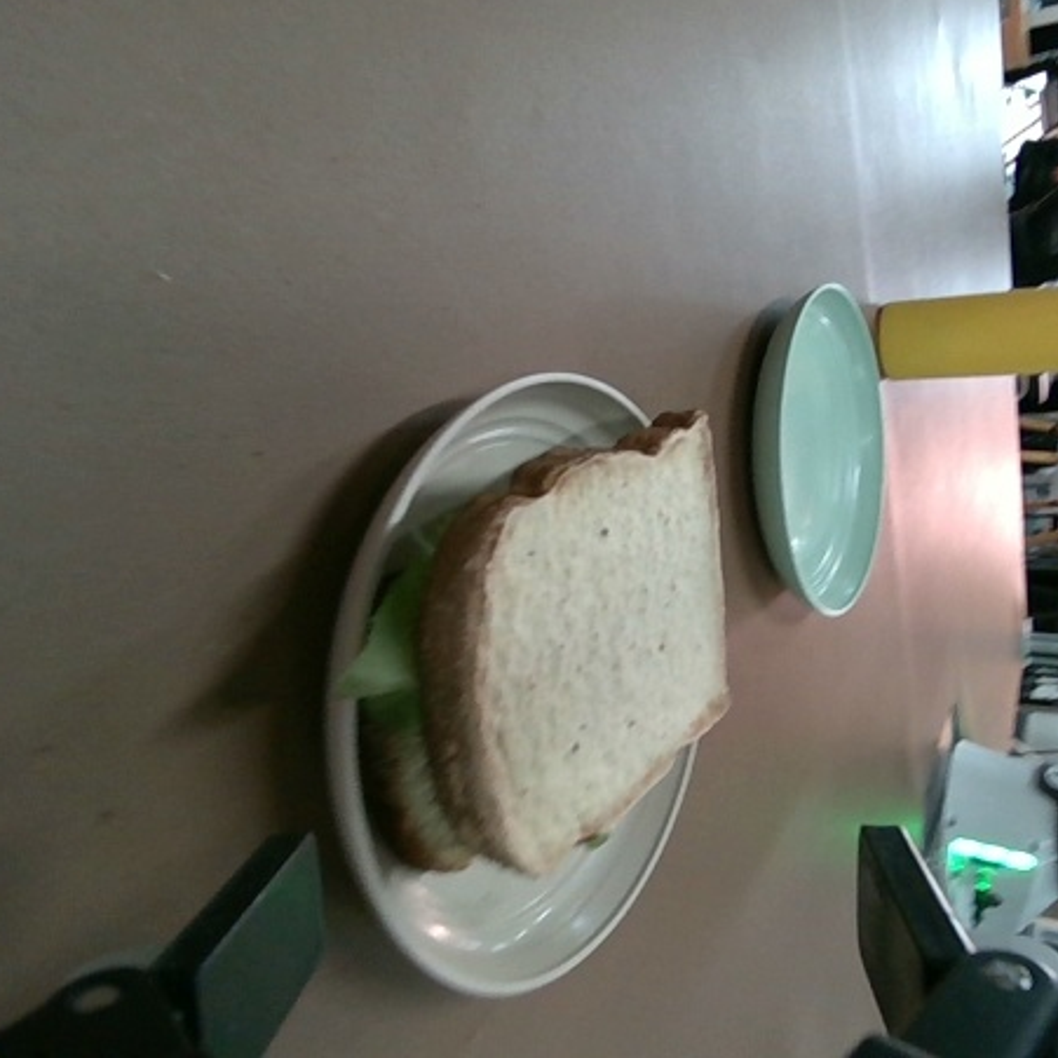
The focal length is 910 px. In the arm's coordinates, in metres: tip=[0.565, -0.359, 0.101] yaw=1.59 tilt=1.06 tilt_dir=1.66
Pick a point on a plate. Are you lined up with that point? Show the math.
Plate: pixel (491, 930)
Going straight down, the gripper lands at: (220, 764)
Gap right in the picture ≈ 0.085 m
Gap up in the picture ≈ -0.076 m
Picture right, in the arm's axes = (cos(yaw), sin(yaw)) = (cos(1.59), sin(1.59)) = (-0.019, 1.000)
Picture up, in the arm's axes = (-sin(yaw), cos(yaw)) = (-1.000, -0.019)
Move = gap right × picture right + gap up × picture up = 0.085 × (-0.019, 1.000) + (-0.076) × (-1.000, -0.019) = (0.074, 0.086) m
Goal = tip + move = (0.565, -0.359) + (0.074, 0.086) = (0.639, -0.273) m
Distance to move = √(0.074² + 0.086²) = 0.113 m
Lined up (within 0.02 m)? 0.113 ≥ 0.02, so no
